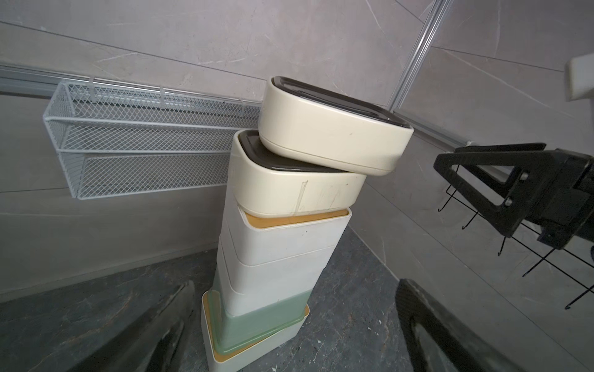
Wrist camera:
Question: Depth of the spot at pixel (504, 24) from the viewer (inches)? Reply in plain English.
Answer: In camera coordinates, the spot at pixel (504, 24) has a depth of 21.1in.

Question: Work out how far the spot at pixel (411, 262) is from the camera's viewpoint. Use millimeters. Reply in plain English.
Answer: The spot at pixel (411, 262) has a depth from the camera of 770mm.

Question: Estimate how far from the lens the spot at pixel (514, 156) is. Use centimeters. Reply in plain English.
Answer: Looking through the camera, the spot at pixel (514, 156) is about 15.4cm away.

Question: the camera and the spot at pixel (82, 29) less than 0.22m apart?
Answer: no

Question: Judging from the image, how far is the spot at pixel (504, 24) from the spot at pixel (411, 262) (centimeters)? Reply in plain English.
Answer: The actual distance between the spot at pixel (504, 24) and the spot at pixel (411, 262) is close to 71.2cm.

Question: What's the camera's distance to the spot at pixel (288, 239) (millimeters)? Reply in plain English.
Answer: The spot at pixel (288, 239) sits 279mm from the camera.

